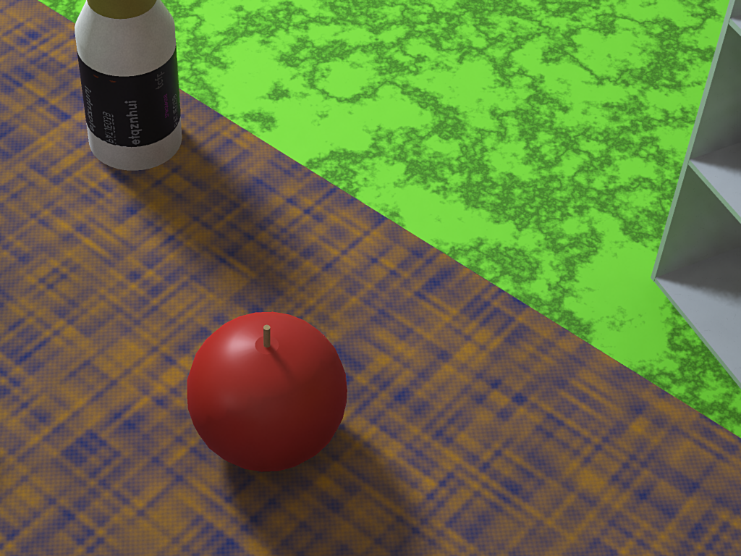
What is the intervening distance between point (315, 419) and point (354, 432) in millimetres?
49

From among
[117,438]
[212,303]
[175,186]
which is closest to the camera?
[117,438]

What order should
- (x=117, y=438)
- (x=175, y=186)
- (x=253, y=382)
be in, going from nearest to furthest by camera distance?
(x=253, y=382)
(x=117, y=438)
(x=175, y=186)

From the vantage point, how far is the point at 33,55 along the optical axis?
29.02 inches

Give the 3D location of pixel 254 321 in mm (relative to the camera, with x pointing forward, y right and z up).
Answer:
(560, -44, -16)

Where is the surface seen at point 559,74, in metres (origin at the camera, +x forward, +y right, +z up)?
(2.030, 0.258, 0.278)

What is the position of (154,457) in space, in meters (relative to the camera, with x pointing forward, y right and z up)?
(0.582, -0.085, -0.070)

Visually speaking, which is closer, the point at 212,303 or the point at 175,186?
the point at 212,303

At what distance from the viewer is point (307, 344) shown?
55.4 centimetres

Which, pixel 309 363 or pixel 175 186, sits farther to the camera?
pixel 175 186

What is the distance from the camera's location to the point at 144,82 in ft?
2.130

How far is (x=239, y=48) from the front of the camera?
6.673ft

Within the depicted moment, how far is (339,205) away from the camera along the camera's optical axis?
2.225 feet

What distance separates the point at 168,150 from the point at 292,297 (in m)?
0.103

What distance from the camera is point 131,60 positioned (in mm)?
638

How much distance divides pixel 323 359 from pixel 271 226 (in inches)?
5.03

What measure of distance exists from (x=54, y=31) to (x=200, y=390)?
0.907ft

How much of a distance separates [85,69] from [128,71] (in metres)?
0.023

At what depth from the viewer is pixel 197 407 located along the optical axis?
55.4cm

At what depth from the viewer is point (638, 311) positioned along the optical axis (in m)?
1.752

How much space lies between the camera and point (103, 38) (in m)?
0.634

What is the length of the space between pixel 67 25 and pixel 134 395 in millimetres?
240
